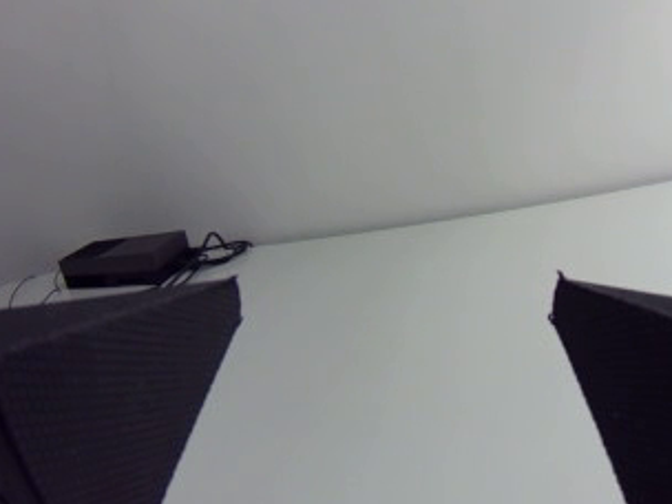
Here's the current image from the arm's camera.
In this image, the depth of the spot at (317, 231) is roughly 85.8 cm.
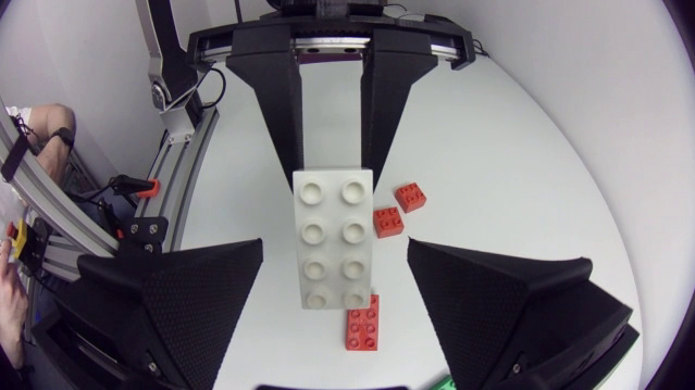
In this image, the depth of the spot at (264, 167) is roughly 37.4 cm.
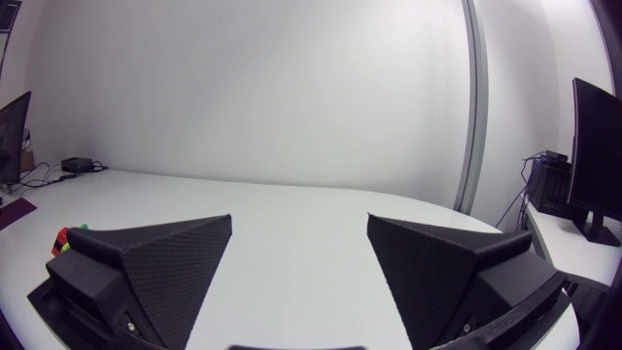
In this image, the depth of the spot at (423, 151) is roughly 78.6 cm.
